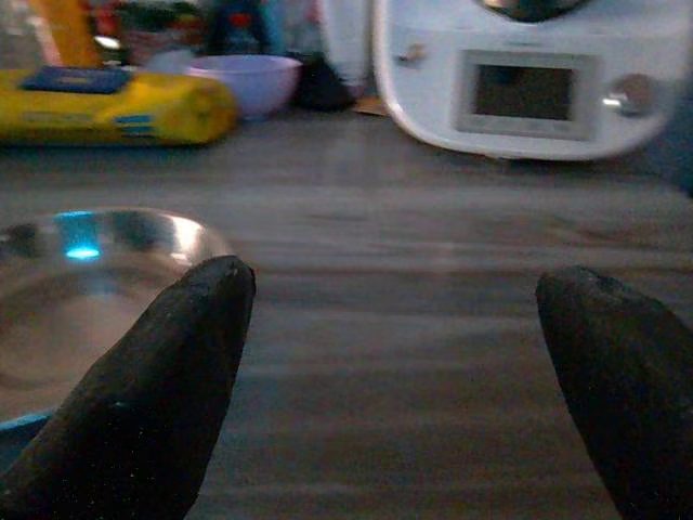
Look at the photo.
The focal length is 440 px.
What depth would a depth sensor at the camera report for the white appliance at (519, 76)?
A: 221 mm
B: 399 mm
B
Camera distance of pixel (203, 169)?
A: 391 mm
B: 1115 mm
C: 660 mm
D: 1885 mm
A
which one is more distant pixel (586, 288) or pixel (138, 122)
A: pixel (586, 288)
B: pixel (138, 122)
B
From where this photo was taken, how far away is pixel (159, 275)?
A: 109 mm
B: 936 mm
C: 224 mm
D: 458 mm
C
